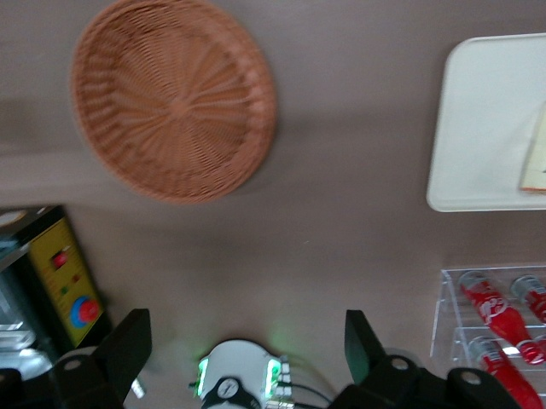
How far is it, along the gripper's heading, from the fingertips to the round reddish-brown wicker basket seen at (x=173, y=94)?
A) 26.0 inches
B) 14.9 inches
B
Is the tool tip left of the round reddish-brown wicker basket?
A) Yes
B) No
B
Work out whether, in its camera frame, the gripper shifts up or down to point straight at the round reddish-brown wicker basket.
A) down
B) up
B
